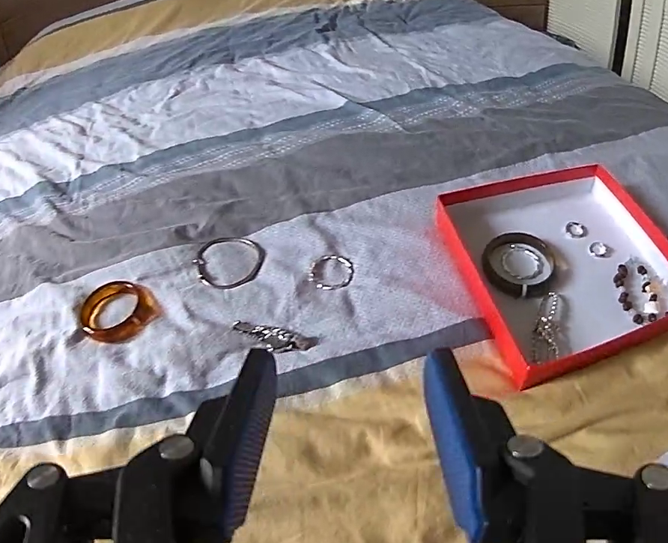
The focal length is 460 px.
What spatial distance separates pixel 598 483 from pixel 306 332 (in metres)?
0.332

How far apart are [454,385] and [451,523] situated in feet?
0.725

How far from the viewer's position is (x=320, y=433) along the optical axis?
0.324 metres

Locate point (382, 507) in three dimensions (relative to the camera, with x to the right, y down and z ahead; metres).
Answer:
(0.030, 0.157, 0.275)

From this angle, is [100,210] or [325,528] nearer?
[325,528]

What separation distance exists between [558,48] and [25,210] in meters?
1.044

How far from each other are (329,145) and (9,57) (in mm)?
1707

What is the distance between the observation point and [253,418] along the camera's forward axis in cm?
9.5

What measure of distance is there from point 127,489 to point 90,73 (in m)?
1.257

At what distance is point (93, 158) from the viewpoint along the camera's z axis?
0.676 metres

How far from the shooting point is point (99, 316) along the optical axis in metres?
0.419

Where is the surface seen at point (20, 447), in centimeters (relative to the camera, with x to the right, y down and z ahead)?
(-28.1, 16.3, 32.1)

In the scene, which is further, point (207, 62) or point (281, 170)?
point (207, 62)

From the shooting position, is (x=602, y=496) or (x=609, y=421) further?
(x=609, y=421)

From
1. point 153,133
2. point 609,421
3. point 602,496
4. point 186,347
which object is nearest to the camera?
point 602,496

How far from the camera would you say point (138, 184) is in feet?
1.926

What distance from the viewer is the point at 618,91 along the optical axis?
2.114ft

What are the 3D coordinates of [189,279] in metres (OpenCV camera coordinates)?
(-0.146, 0.009, 0.448)

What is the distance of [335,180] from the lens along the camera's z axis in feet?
1.763

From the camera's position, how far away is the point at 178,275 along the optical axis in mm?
453

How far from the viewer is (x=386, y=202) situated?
49.5cm

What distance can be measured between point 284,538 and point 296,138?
0.508 meters

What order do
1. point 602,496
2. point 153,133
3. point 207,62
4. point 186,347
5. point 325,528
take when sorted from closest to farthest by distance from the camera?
point 602,496 → point 325,528 → point 186,347 → point 153,133 → point 207,62
